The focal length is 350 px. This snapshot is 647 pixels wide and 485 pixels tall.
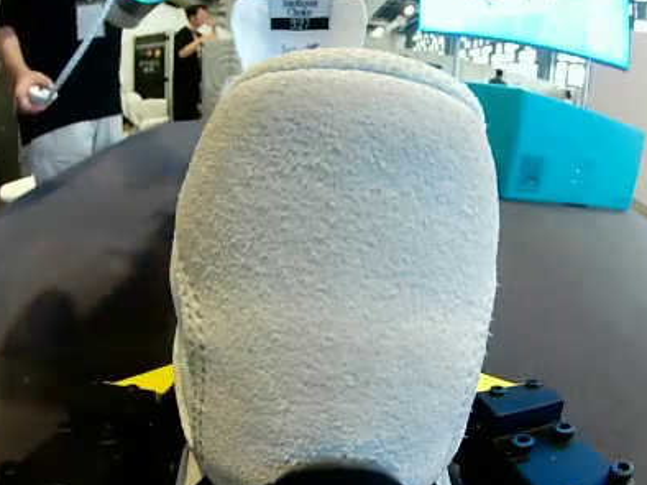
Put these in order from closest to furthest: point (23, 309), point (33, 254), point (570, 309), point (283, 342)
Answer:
point (283, 342) → point (23, 309) → point (570, 309) → point (33, 254)

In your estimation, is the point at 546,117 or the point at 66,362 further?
the point at 546,117

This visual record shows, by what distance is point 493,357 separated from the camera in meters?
0.160

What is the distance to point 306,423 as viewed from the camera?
0.052 m

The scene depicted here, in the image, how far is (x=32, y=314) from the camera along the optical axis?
0.154 meters

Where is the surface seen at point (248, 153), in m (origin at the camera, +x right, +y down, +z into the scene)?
(-0.013, -0.015, 0.057)

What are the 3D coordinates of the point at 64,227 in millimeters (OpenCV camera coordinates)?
(-244, -13, 260)

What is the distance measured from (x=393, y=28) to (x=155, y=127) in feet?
20.639

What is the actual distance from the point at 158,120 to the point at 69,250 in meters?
3.884

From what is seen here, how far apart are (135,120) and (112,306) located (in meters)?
3.987

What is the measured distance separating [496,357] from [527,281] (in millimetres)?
96

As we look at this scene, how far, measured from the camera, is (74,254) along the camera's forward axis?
222 mm

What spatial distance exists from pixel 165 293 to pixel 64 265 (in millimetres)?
99

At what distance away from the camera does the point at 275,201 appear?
57 mm

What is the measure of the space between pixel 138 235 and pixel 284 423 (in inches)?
9.96

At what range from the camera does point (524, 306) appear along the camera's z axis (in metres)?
0.199

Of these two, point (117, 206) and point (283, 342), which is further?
point (117, 206)

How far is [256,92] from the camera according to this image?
59 millimetres

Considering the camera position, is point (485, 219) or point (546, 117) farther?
point (546, 117)

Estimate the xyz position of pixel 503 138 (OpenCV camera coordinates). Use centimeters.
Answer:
(22.8, -13.0, 38.2)

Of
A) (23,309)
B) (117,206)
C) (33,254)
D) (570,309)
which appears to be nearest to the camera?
(23,309)

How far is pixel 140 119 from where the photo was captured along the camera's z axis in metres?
3.376

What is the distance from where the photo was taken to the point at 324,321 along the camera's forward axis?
0.055 m
